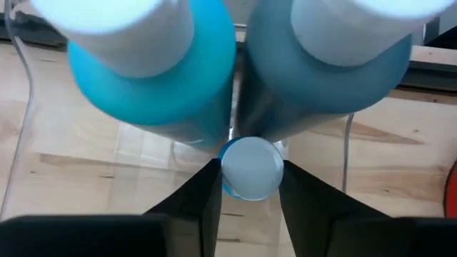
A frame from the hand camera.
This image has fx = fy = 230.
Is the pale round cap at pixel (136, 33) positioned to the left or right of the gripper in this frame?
Left.
